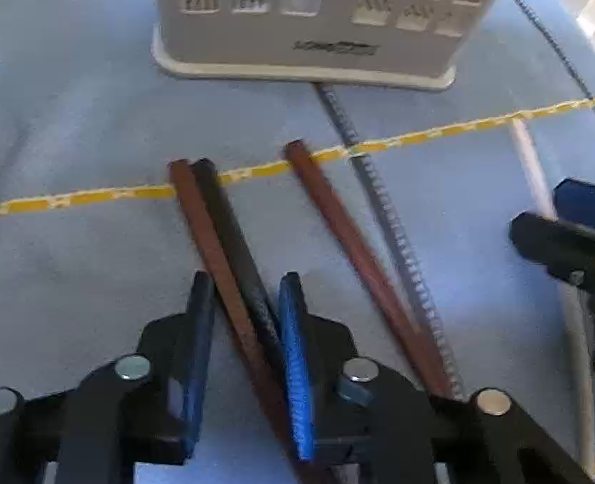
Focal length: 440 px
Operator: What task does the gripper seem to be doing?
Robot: It seems to be picking up thin sticks from a cloth-covered surface.
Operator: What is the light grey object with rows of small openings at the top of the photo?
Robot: It looks like a plastic basket or bin with slots in its side.
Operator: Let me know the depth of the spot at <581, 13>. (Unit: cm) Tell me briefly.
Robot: Looks like 122.6 centimetres.
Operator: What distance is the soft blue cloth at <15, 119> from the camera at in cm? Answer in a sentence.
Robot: That's 12.9 centimetres.
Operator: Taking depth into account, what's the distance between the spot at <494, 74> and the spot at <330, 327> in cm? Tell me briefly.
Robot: Close to 16.8 centimetres.
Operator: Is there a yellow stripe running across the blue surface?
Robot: Yes, a yellow stripe runs across the blue surface.
